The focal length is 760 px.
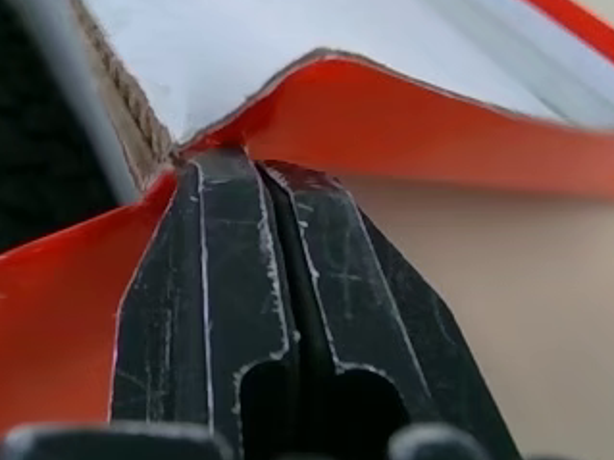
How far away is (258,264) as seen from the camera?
70 millimetres

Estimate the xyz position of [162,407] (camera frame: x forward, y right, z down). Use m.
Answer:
(0.061, -0.011, 0.014)

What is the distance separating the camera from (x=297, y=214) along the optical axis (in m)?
0.08

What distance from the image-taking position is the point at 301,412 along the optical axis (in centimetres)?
6.7

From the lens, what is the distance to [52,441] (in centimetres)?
5.6

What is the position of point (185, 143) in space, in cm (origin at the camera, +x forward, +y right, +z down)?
(10.0, -1.6, -1.1)

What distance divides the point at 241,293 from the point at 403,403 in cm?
1.6

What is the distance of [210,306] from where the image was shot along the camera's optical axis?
66 mm

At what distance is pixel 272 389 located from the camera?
0.207 feet

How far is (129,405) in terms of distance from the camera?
0.206 feet

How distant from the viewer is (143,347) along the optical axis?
6.6 centimetres

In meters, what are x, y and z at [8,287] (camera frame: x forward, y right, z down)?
(0.099, -0.040, 0.008)

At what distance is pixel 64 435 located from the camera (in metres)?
0.06
